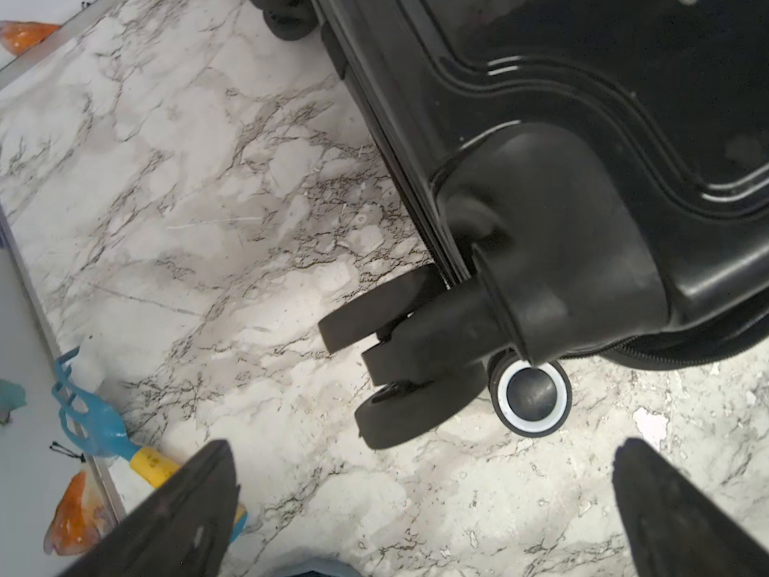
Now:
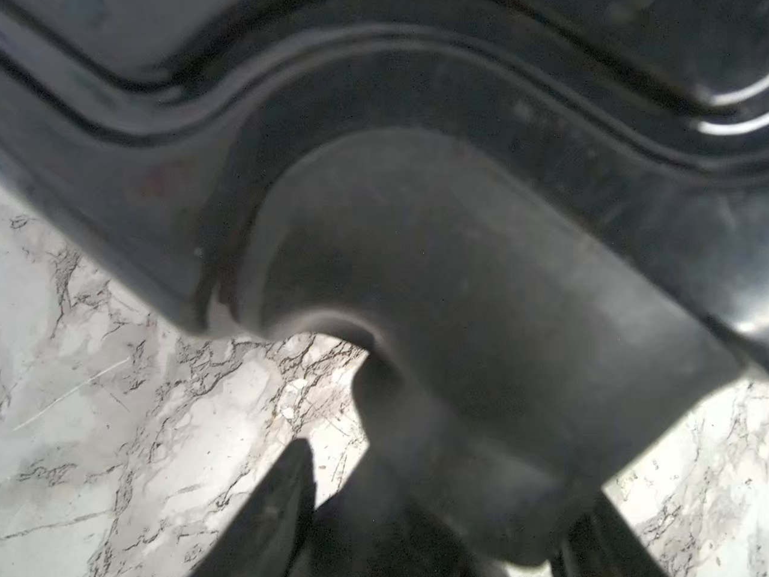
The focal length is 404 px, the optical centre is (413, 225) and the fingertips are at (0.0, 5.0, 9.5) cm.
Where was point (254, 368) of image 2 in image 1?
[342, 268]
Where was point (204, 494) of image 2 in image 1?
[269, 338]
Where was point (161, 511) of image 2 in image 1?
[236, 335]
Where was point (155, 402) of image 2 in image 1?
[265, 257]
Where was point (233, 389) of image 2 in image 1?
[321, 275]
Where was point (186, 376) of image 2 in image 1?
[294, 250]
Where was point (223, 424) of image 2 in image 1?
[303, 296]
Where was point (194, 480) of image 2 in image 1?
[267, 325]
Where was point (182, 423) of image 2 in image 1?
[276, 281]
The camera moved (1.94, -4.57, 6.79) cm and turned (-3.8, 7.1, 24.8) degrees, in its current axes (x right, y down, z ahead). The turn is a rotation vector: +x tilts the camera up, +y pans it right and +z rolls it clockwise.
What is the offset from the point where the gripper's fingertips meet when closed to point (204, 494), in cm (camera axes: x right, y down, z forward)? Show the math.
Same point in image 1: (269, 338)
Lens distortion: small, but non-square pixels can throw off triangulation
Depth by eye ≈ 26.5 cm
Right of the camera ≈ -13.8 cm
Down from the camera ≈ 16.6 cm
Offset = (right, down, depth) − fingertips = (-13.8, 16.6, 26.5) − (0.0, 5.0, 9.5) = (-13.8, 11.6, 17.0) cm
Between the fingers? no
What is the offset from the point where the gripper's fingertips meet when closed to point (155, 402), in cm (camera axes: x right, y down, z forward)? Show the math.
Same point in image 1: (265, 257)
Lens distortion: small, but non-square pixels can throw off triangulation
Depth by eye ≈ 26.9 cm
Right of the camera ≈ -17.3 cm
Down from the camera ≈ 11.1 cm
Offset = (right, down, depth) − fingertips = (-17.3, 11.1, 26.9) − (0.0, 5.0, 9.5) = (-17.3, 6.1, 17.4) cm
Between the fingers? no
